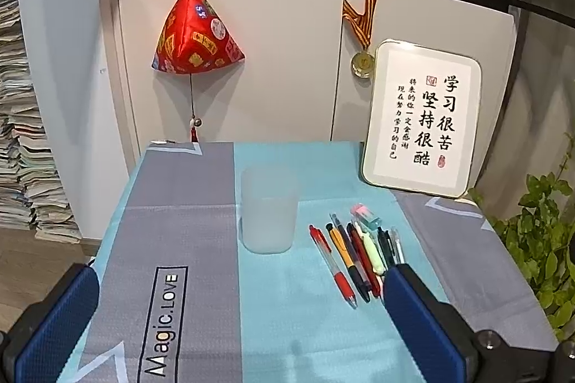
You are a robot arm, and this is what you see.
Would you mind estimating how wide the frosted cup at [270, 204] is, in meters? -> 0.064
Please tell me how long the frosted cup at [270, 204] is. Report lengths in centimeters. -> 11.0
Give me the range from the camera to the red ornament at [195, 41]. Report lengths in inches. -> 24.0
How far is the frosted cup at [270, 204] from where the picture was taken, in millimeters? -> 372
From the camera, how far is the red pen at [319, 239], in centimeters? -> 43.3
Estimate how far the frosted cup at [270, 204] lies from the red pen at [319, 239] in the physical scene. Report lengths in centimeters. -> 10.7
